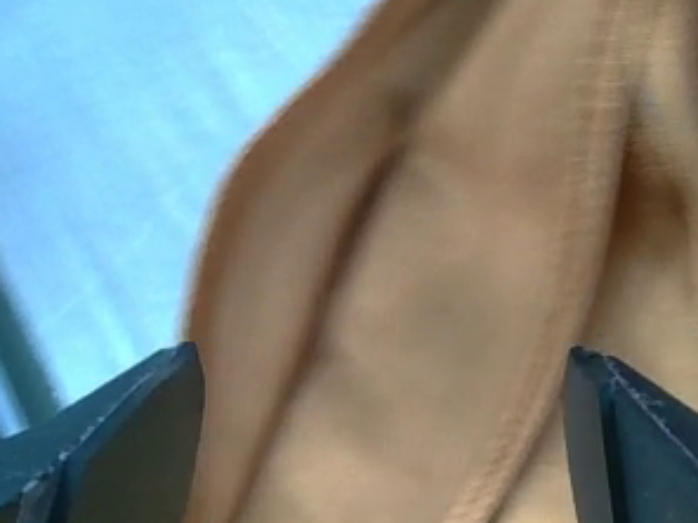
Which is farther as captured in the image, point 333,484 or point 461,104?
point 333,484

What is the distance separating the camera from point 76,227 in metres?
0.28

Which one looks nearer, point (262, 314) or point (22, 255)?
point (262, 314)

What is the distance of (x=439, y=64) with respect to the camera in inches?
7.74

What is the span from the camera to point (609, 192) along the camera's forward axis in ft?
0.59

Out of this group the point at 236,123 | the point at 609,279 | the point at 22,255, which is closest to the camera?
the point at 609,279

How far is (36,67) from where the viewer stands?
29.1 cm

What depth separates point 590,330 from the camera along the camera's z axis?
19.4cm

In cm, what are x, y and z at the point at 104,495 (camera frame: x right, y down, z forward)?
(-2.7, 2.6, 10.4)

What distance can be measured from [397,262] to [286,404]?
0.05m

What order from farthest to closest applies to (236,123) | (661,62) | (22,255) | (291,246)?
(22,255) > (236,123) > (291,246) > (661,62)

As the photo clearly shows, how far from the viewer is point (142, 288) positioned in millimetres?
265

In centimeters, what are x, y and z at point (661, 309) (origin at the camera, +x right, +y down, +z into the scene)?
(6.5, 1.0, 18.9)

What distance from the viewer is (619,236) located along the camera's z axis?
0.19 m

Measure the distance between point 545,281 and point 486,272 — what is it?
1.5 centimetres

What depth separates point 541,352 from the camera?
191 millimetres

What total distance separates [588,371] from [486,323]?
2.25 inches

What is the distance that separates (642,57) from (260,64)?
11.1 centimetres

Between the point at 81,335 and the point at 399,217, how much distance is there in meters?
0.12

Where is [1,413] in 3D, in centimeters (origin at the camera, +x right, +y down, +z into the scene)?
(-11.2, 4.9, 30.3)

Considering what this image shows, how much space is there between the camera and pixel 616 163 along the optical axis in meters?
0.18

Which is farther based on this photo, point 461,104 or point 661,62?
point 461,104

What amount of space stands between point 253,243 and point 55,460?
0.386ft
